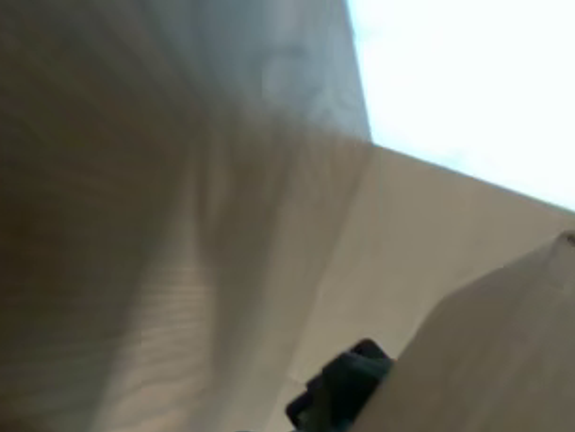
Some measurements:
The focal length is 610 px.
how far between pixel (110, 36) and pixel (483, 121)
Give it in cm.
60.6
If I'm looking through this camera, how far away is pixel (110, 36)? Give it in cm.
20.2
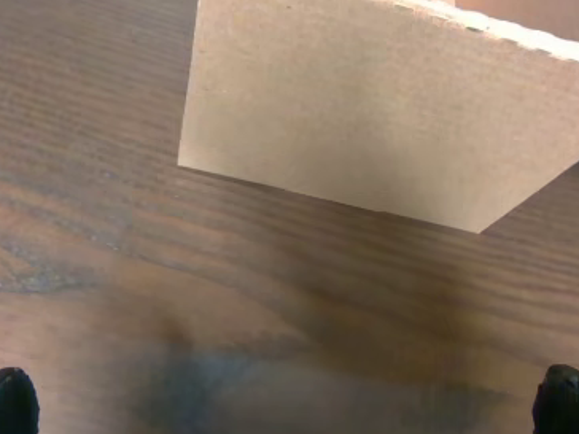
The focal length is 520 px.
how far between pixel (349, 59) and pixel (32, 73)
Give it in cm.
13.8
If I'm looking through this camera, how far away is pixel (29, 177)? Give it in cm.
18.8
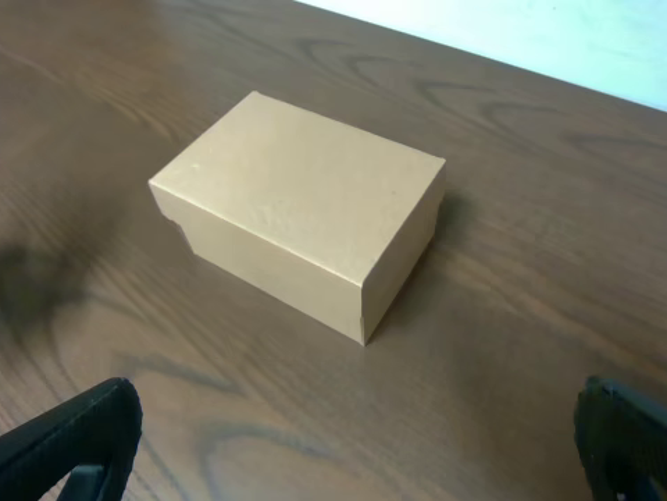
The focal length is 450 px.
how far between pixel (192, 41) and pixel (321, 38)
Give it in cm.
19.5
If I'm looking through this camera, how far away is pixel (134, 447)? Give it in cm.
9.8
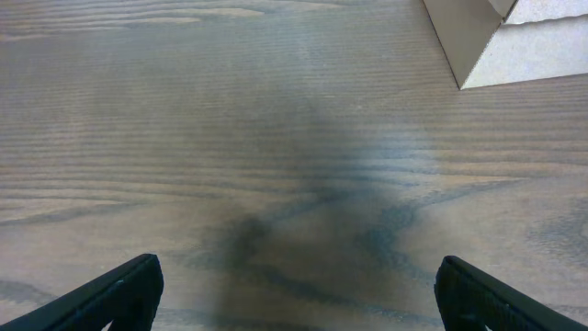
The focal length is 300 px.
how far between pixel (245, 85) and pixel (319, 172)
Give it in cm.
9.9
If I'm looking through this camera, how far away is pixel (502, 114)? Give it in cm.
21.0
